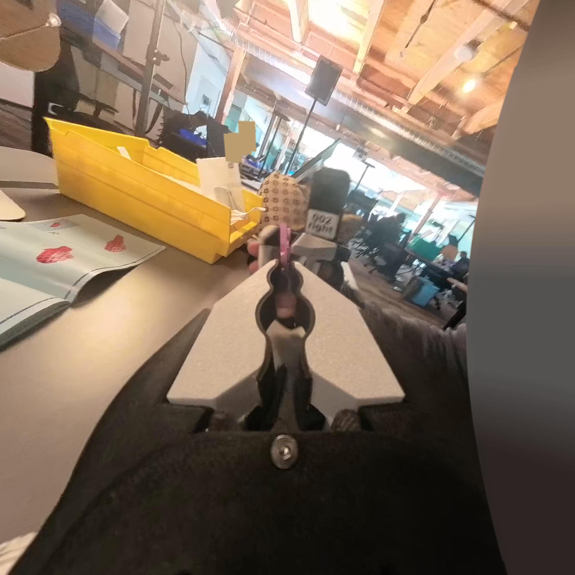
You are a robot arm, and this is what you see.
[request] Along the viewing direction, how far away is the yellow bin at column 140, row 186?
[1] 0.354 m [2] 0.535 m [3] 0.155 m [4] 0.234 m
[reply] 1
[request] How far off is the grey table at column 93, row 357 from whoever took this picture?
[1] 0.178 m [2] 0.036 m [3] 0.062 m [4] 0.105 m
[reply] 1
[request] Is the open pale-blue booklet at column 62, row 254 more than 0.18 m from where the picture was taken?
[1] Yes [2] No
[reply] 1
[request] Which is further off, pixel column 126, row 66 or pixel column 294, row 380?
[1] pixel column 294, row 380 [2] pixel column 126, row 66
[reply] 2
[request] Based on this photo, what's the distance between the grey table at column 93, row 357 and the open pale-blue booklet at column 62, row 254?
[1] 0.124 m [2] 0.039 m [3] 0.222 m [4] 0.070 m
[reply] 1
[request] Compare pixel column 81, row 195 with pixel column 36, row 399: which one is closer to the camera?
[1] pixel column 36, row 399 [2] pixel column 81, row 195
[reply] 1
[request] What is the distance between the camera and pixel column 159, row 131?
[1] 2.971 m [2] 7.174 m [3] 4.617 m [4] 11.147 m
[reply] 1
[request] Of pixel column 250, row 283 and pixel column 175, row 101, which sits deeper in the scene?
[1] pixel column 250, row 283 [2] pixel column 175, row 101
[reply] 2
